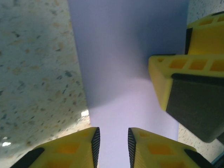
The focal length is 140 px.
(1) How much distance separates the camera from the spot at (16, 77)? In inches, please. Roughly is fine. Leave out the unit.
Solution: 3
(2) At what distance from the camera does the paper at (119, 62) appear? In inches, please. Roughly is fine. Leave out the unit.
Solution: 4
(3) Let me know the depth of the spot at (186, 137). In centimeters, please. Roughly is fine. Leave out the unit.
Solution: 21
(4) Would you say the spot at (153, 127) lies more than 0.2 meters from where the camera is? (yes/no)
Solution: no
